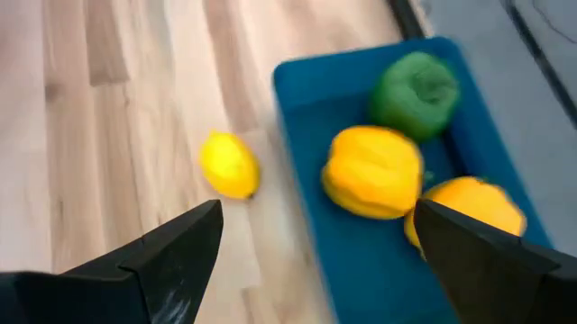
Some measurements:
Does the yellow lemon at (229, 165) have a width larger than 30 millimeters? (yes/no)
Yes
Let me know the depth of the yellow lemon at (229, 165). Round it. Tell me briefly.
Relative to the camera, the yellow lemon at (229, 165) sits at a depth of 25 centimeters.
